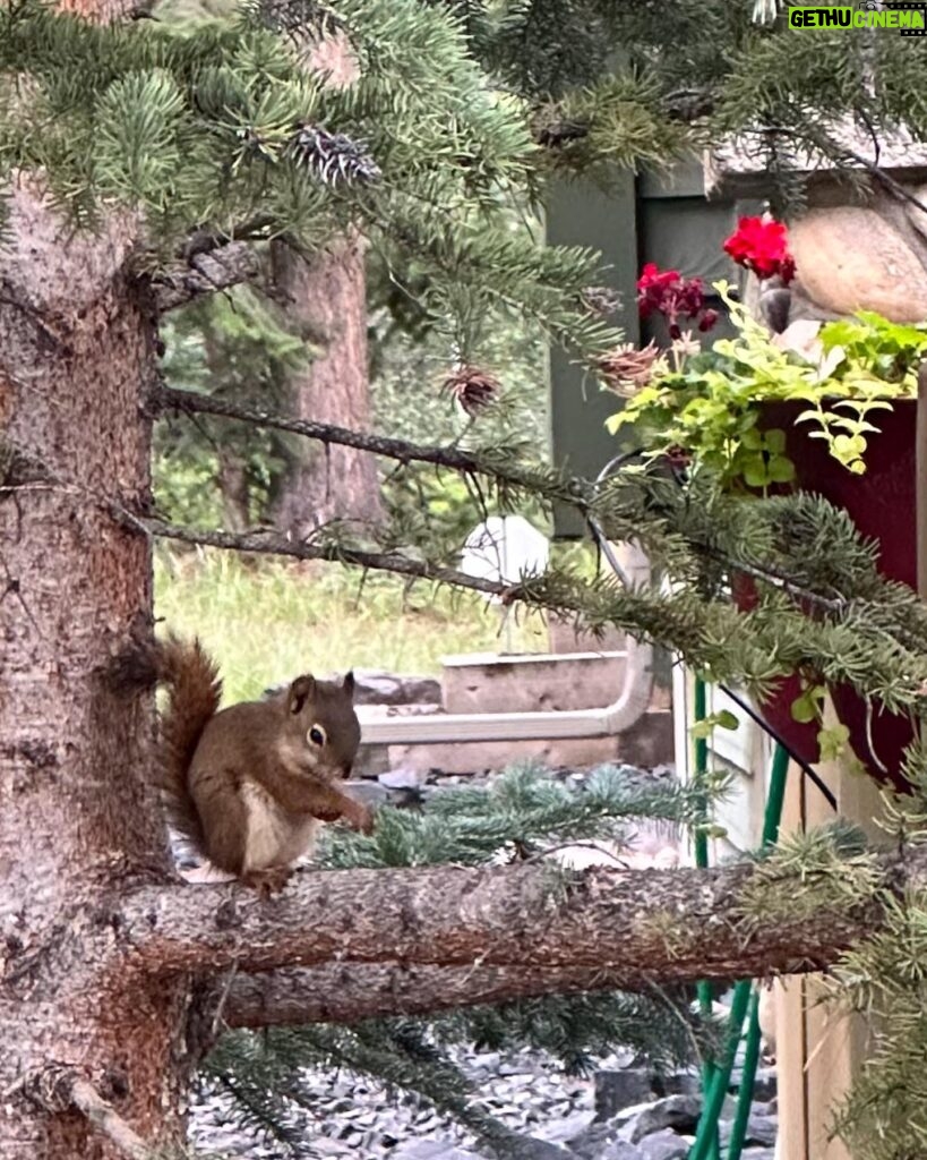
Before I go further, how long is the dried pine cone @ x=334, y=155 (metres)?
Taking its longest dimension, the dried pine cone @ x=334, y=155 measures about 0.06 m.
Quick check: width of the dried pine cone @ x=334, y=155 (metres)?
Width-wise, the dried pine cone @ x=334, y=155 comes in at 0.03 m.
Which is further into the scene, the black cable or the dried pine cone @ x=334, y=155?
In this photo, of the black cable and the dried pine cone @ x=334, y=155, the more distant one is the black cable.
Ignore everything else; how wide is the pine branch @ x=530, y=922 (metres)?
The physical width of the pine branch @ x=530, y=922 comes out to 0.07 m.
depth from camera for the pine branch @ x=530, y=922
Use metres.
Measured from the camera, the pine branch @ x=530, y=922 is 2.04 m away.
